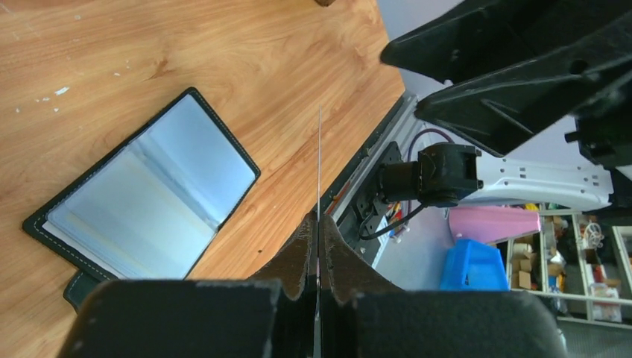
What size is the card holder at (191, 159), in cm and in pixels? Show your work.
True size ≈ 15.5 cm
Edges: (79, 268), (236, 141)
Size in the image = √((236 - 79)² + (268 - 141)²) = 202 px
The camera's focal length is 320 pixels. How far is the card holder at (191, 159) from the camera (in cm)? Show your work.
Depth = focal length × true size / size in the image = 320 × 15.5 / 202 = 24.6 cm
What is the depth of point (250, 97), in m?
0.33
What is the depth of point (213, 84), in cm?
29.8
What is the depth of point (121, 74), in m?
0.23
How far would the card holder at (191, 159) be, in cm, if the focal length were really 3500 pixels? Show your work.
Depth = focal length × true size / size in the image = 3500 × 15.5 / 202 = 268.6 cm
